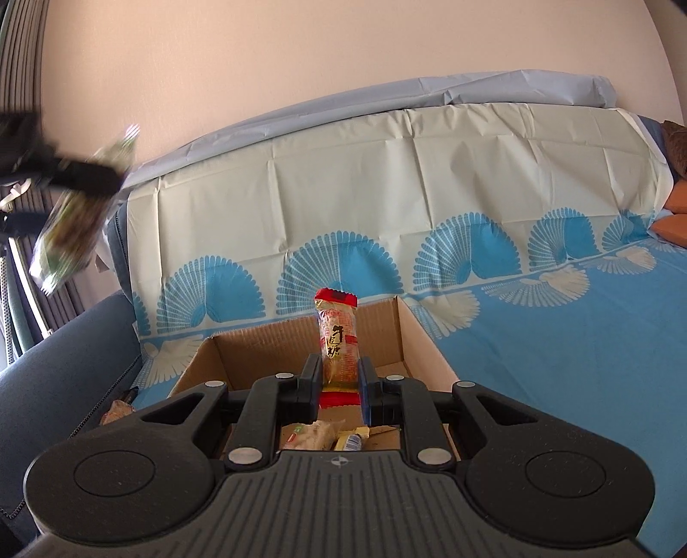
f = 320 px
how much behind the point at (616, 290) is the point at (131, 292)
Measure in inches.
7.3
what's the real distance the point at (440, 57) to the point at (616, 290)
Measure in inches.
30.7
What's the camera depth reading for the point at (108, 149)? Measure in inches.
5.0
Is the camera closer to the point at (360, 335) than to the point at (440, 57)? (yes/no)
yes
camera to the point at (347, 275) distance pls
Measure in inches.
26.8
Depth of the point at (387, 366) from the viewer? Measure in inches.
17.8
